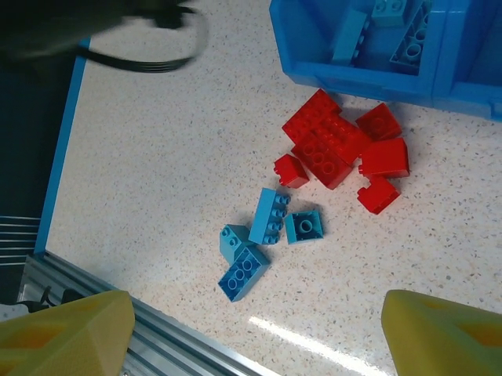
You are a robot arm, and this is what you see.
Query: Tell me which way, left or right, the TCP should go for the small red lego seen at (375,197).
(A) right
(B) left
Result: A
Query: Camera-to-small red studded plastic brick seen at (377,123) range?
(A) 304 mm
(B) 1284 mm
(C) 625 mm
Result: A
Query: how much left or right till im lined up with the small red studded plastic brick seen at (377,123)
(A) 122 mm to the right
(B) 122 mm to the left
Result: A
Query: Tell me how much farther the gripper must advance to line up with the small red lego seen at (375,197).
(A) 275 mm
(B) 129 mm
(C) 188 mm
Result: C
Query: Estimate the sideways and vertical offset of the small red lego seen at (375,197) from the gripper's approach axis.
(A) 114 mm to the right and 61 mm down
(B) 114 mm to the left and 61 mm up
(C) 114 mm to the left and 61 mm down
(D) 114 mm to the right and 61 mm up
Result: A
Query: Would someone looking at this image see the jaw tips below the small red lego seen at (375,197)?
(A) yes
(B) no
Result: A
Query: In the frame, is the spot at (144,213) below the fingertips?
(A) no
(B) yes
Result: A
